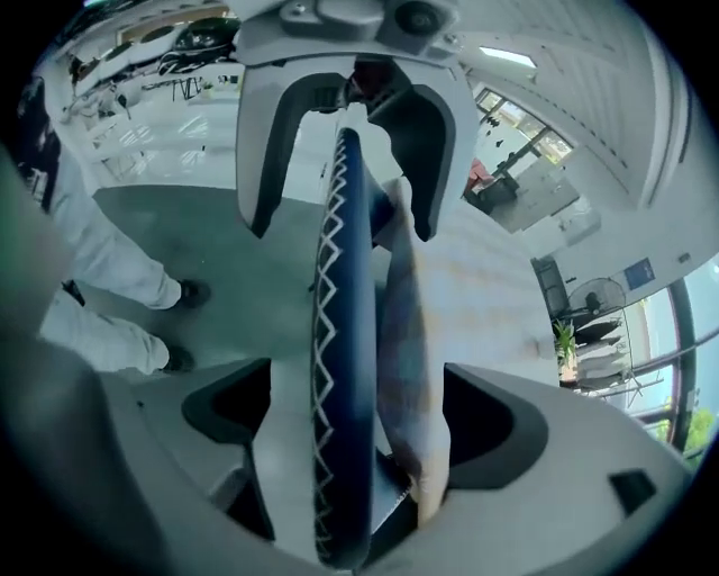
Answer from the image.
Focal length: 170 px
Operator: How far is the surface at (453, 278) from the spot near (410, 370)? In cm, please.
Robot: approximately 12.9 centimeters
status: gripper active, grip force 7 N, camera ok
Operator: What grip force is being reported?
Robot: 7 N
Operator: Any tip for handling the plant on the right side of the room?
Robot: Lift it gently from its base, not the leaves.
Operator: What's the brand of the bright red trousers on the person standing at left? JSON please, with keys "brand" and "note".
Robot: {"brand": null, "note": "the trousers are white or pale, not bright red, and no brand can be read"}
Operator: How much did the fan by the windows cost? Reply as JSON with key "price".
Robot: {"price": "can't tell from the photo"}
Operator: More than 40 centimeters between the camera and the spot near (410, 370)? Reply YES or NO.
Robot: NO
